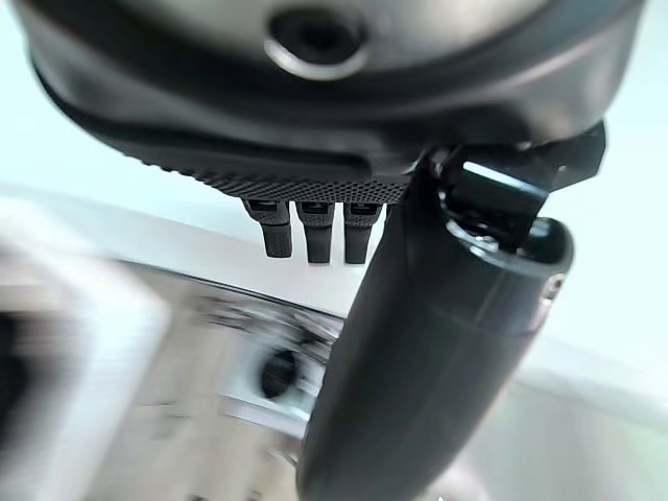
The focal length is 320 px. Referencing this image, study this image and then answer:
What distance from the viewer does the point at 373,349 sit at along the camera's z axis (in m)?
0.078

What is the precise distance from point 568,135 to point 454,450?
0.262 feet

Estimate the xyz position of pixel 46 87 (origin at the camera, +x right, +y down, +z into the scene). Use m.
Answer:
(-0.051, -0.030, 0.053)

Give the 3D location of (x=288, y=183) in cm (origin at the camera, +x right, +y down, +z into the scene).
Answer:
(-1.5, -2.0, 8.0)

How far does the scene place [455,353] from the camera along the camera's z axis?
0.067 meters

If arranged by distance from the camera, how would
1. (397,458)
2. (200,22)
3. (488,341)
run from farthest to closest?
(397,458)
(488,341)
(200,22)

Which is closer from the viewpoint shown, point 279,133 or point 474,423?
point 279,133

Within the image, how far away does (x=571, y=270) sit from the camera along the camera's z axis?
285 millimetres

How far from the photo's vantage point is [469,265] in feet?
0.192

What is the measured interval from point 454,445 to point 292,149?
0.084 meters

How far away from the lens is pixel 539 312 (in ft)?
0.211

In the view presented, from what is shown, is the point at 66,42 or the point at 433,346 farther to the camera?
the point at 433,346

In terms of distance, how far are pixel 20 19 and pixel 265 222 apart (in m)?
0.119

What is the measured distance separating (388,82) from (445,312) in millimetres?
42

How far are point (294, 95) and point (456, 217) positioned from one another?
3.6cm

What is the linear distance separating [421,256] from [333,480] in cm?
8.4

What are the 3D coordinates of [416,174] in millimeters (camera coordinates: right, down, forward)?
(14, -19, 67)

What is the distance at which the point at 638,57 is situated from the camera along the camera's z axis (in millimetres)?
248

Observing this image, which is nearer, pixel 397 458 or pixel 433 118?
pixel 433 118

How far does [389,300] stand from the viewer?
7.0 centimetres

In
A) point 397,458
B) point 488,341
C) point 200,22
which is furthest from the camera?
point 397,458

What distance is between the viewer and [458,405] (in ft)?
0.250

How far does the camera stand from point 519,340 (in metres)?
0.067
